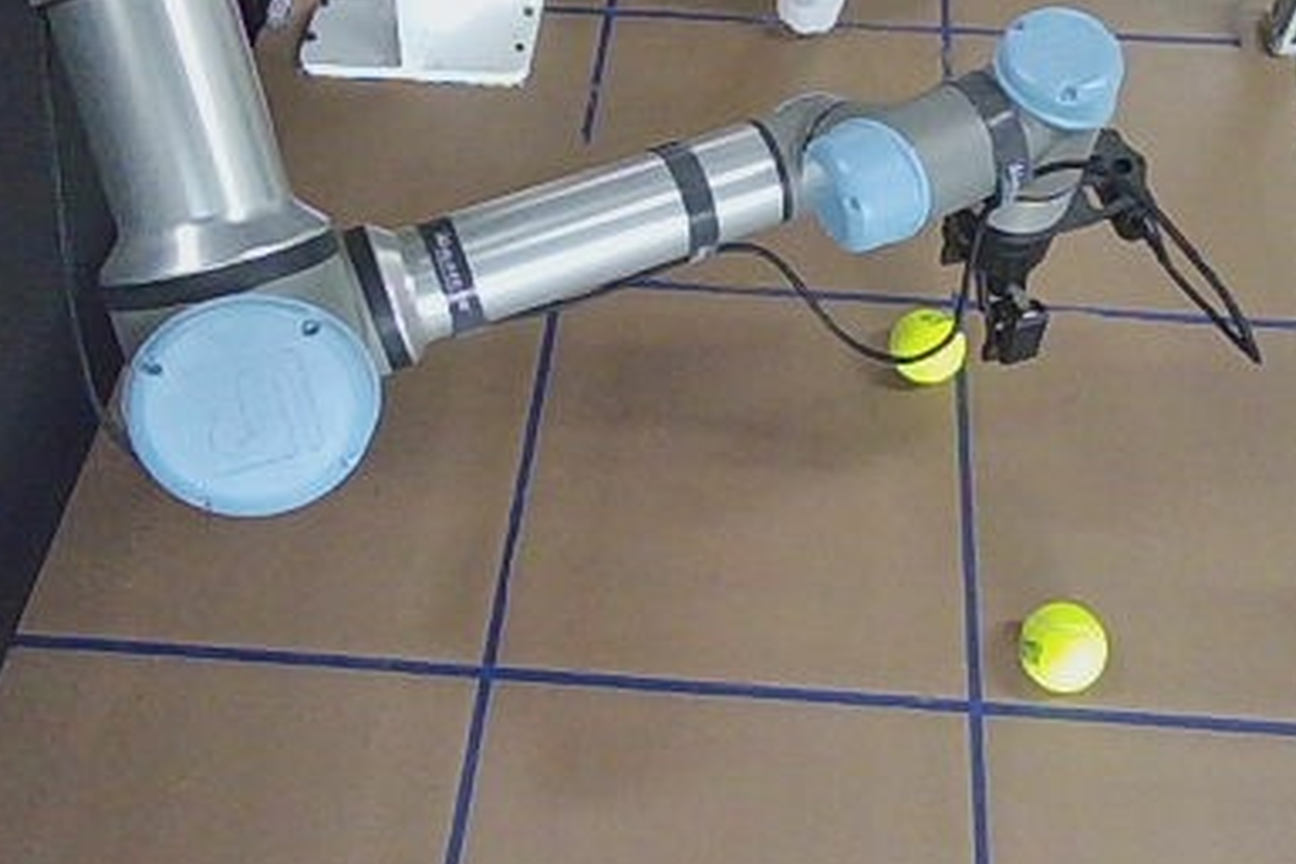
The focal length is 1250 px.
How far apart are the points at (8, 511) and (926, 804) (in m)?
0.881
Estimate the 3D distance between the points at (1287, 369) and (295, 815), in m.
0.960
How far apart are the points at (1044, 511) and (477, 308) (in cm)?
57.0
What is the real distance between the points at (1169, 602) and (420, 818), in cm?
63.6
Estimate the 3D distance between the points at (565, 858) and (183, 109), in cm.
62.8
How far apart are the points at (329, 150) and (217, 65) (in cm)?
77.4
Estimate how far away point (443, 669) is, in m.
1.023
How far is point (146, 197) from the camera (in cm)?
59.7
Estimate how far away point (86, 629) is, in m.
1.039
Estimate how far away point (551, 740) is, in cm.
99.0
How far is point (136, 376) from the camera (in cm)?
58.6
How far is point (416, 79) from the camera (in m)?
1.410
